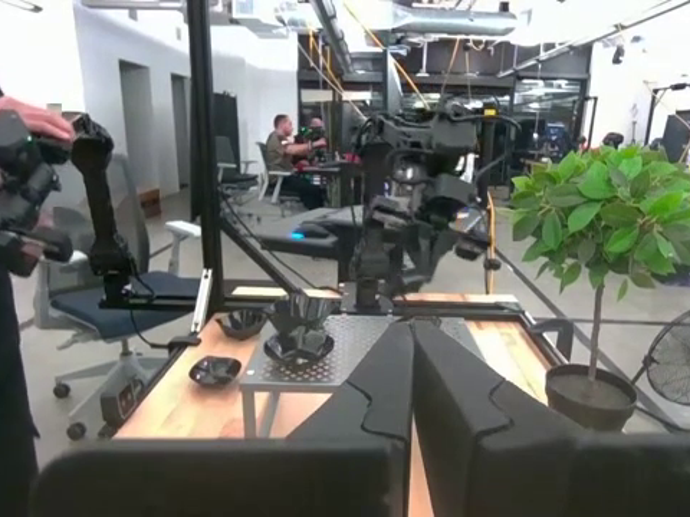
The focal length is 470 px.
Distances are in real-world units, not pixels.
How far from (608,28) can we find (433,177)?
575.0cm

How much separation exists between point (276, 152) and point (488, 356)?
4.41 metres

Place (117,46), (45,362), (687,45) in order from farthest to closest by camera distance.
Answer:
(117,46), (687,45), (45,362)

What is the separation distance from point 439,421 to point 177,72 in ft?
23.24

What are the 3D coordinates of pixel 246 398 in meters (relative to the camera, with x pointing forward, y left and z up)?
(0.568, 0.118, -0.169)

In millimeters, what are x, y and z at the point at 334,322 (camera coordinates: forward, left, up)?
(724, 16, -99)

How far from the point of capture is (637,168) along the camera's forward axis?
0.49 meters

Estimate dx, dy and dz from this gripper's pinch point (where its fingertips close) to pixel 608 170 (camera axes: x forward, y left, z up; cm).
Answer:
(38.7, -27.3, 11.6)

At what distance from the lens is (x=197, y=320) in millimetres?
1012

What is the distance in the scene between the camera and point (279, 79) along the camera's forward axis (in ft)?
18.63

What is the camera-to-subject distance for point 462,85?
5835 millimetres

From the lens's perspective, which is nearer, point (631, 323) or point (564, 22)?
point (631, 323)

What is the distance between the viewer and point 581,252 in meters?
0.53

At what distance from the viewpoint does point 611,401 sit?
0.59m

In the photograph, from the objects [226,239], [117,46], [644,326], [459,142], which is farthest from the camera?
[117,46]

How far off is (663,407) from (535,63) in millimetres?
4568

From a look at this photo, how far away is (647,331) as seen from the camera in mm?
2938

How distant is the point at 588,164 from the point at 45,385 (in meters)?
2.57

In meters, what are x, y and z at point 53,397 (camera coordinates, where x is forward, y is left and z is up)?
(2.202, 1.342, -0.642)

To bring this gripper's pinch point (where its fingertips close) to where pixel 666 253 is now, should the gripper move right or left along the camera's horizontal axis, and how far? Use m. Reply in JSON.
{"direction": "right", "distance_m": 0.319}

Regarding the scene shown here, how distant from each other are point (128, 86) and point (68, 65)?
30.66 inches

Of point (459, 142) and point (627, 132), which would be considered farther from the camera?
point (627, 132)

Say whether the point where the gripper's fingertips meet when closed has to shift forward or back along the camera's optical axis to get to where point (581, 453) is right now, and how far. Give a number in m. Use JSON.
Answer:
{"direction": "back", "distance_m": 0.068}

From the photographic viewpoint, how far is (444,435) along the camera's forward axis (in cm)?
7.6

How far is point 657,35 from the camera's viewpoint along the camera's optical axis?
489.8cm

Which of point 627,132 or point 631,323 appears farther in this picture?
point 627,132

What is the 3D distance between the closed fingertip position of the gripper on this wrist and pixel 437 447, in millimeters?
32
